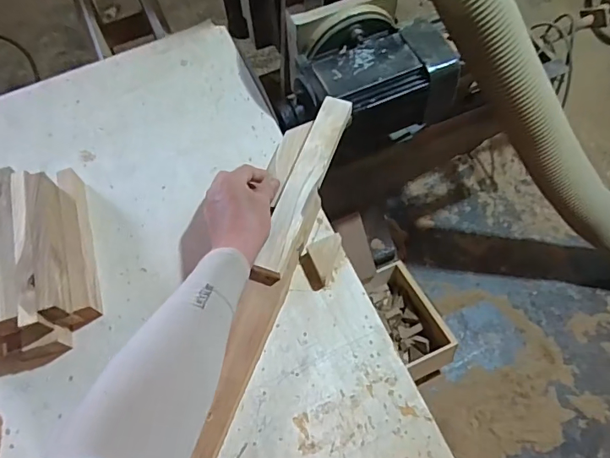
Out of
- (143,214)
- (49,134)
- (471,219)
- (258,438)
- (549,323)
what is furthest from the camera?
(471,219)

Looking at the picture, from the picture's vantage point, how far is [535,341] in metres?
1.51

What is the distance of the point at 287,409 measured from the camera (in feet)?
1.75

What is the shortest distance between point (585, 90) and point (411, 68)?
1.48m

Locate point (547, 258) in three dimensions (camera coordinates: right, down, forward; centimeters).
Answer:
(85.0, 10.5, 165.2)

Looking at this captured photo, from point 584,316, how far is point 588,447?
394 mm

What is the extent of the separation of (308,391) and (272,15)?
2.400 feet

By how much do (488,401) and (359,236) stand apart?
627 millimetres

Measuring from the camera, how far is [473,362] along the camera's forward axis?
146.9cm

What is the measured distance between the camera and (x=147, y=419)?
1.129 feet

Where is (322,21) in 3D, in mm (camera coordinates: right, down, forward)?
(31, -375, 855)

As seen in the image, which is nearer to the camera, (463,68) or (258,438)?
(258,438)

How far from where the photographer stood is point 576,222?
1.37 m

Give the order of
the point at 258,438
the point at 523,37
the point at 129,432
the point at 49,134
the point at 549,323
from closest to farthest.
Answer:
the point at 129,432
the point at 258,438
the point at 49,134
the point at 523,37
the point at 549,323

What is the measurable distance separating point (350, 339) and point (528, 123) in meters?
0.82

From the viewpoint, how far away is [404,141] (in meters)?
1.12

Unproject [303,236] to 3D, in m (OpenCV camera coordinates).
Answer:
(-0.002, 0.009, 0.608)

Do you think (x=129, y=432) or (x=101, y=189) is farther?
(x=101, y=189)

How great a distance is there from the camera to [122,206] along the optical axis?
659 mm

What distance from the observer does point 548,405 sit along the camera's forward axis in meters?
1.41

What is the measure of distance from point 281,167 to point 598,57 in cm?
188.4

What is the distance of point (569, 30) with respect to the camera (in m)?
1.32
